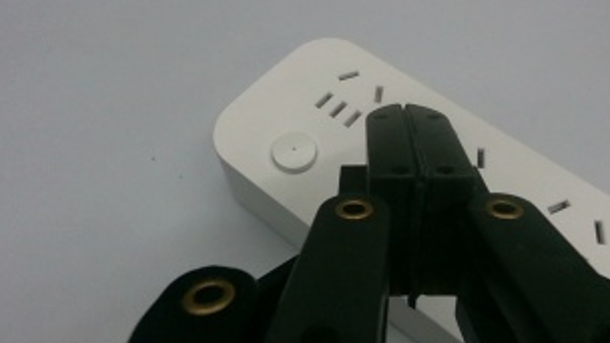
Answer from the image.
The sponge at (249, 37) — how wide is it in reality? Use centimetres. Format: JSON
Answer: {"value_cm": null}
Find a round button. Give the pixel, then the depth in centimetres. Format: JSON
Answer: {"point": [293, 153], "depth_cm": 13.8}
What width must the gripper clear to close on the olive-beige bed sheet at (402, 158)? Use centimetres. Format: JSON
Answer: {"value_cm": null}
